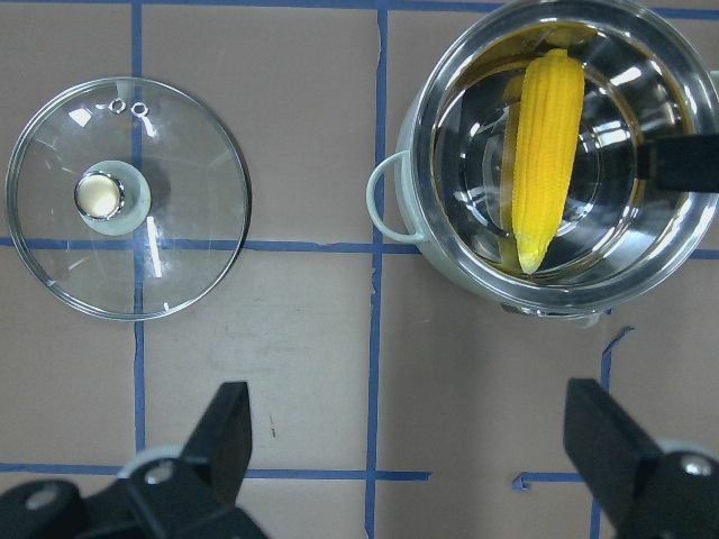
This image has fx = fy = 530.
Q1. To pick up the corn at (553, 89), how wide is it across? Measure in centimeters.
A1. 4.8 centimeters

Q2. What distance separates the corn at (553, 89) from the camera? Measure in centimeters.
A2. 42.6 centimeters

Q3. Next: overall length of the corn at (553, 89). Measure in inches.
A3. 7.3 inches

